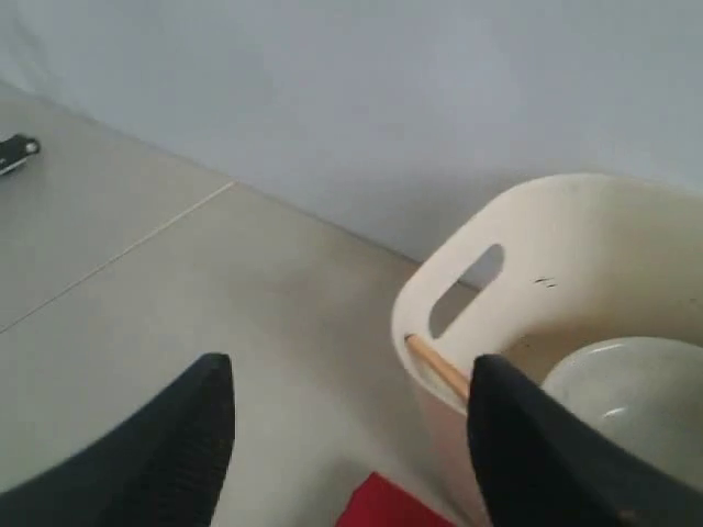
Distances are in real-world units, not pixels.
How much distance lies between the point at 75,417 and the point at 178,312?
0.117 m

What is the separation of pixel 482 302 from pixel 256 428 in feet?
0.609

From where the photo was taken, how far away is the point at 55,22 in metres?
0.724

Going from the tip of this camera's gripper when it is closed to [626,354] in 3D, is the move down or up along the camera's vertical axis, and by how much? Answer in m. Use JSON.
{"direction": "down", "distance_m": 0.030}

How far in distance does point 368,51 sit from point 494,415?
31.4 centimetres

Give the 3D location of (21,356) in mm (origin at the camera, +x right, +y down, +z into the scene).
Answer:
(-298, 104, 496)

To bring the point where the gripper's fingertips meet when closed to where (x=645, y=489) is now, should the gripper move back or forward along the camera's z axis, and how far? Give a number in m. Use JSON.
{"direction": "back", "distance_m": 0.051}

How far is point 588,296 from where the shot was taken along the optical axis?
349mm

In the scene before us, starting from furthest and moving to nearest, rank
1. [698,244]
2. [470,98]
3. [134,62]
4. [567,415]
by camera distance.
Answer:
[134,62] → [470,98] → [698,244] → [567,415]

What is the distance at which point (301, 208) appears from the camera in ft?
1.895

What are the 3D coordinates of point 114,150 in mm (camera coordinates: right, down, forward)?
(-346, -133, 801)

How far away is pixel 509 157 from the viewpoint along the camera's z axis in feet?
1.133

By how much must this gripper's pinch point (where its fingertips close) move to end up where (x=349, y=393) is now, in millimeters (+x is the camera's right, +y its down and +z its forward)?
(-2, 76, 272)

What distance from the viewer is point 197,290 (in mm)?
517

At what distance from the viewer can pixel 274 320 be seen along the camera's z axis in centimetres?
46.6

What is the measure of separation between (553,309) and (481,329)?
0.060m

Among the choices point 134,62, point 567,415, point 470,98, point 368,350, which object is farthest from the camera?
point 134,62

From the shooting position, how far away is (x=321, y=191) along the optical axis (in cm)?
53.1

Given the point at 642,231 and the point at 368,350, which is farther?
the point at 368,350

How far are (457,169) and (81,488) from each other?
34.4 cm

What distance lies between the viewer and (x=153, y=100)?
26.30 inches

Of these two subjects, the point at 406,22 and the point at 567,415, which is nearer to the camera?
the point at 567,415

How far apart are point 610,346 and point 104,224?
0.557 m

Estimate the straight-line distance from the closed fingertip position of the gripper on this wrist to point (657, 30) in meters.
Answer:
0.223

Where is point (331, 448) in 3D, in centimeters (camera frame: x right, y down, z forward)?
(-1.2, 13.8, 36.2)

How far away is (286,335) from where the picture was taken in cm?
44.8

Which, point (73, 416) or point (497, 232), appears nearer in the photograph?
point (497, 232)
